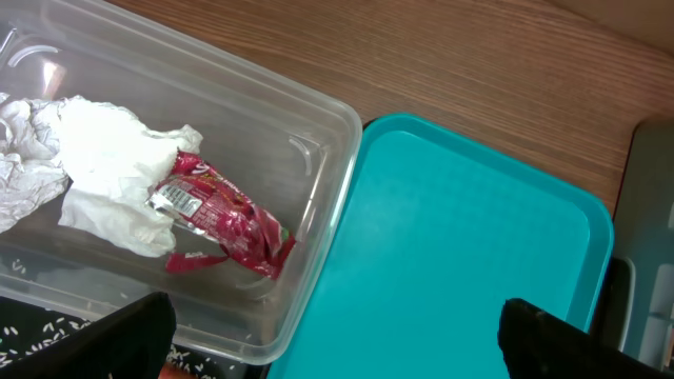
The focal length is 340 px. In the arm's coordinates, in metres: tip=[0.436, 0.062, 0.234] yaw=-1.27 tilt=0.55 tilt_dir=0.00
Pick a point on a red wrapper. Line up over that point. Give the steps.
Red wrapper: at (197, 196)
Where the gripper would land: (293, 242)
Error right in the image: about -0.074 m
Error up in the image: about 0.040 m
Image right, in the arm's axes = (cos(yaw), sin(yaw)) = (cos(-1.27), sin(-1.27)) = (0.296, -0.955)
Image up, in the arm's axes = (-sin(yaw), cos(yaw)) = (0.955, 0.296)
Move = error right * image right + error up * image up = -0.074 * (0.296, -0.955) + 0.040 * (0.955, 0.296) = (0.016, 0.083) m
Target = tip + move = (0.436, 0.062) + (0.016, 0.083) = (0.452, 0.145) m
Distance to move = sqrt(0.016^2 + 0.083^2) = 0.085 m
Lined up before moving (within 0.02 m)? 0.085 >= 0.02, so no
